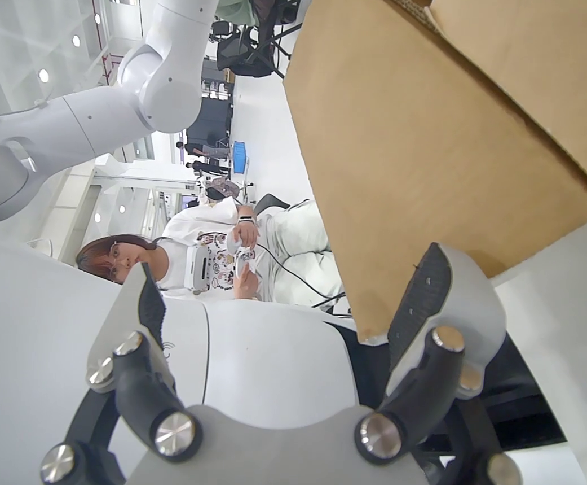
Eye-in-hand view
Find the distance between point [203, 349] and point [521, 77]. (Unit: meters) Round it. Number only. 0.29
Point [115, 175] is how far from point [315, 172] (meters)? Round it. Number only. 6.30
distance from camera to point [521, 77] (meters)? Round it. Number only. 0.09
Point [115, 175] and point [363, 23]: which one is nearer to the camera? point [363, 23]
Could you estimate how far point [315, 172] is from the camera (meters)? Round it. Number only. 0.22
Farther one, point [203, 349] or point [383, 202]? point [203, 349]
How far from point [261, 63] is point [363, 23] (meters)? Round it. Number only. 2.50
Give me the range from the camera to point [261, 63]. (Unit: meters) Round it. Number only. 2.26
